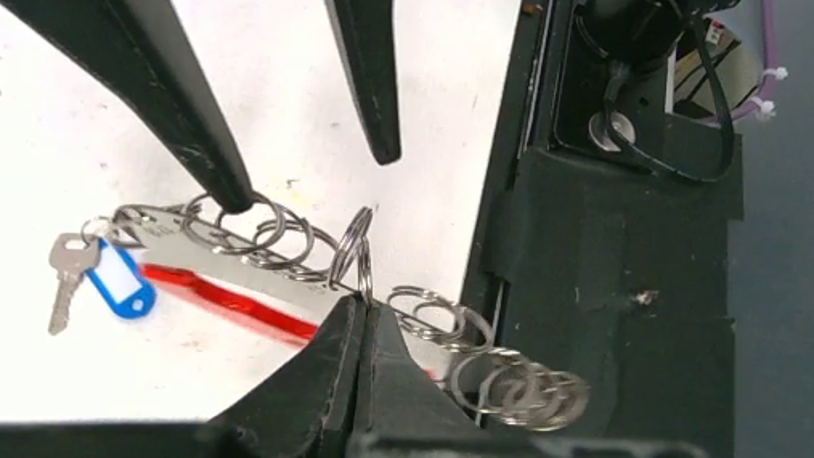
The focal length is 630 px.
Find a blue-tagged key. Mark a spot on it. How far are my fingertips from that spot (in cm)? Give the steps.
Where the fingertips would meet: at (367, 316), depth ≈ 14.9 cm
Blue-tagged key: at (119, 280), depth ≈ 31.7 cm
Ahead = object depth − fingertip depth = 31.7 − 14.9 = 16.8 cm
Right of the fingertips ≈ -13.0 cm
Down from the fingertips ≈ 0.1 cm
Straight-line distance = √(ahead² + right² + down²) = √(16.8² + (-13.0)² + 0.1²) = 21.2 cm
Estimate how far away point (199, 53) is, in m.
0.378
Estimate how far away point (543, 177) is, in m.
0.379
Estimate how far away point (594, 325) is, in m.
0.345
